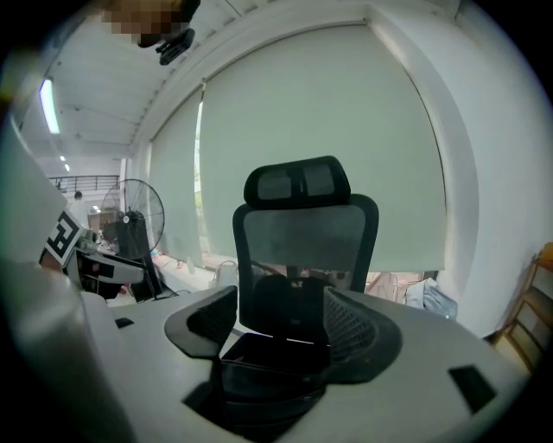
How far is the spot at (228, 259) from where the picture was taken? Answer: Approximately 41.7 inches
Give the depth of the spot at (356, 144) relative to the camera. Answer: Approximately 22.6 inches
distance camera the spot at (293, 176) Answer: Approximately 18.6 inches
Is the spot at (190, 195) in excess of 76 inches from the lens? True or false? Answer: False
Camera-to-spot at (250, 240) range? Answer: Approximately 20.9 inches
From where this photo was taken, how far away is the spot at (305, 250)? Answer: Approximately 17.8 inches
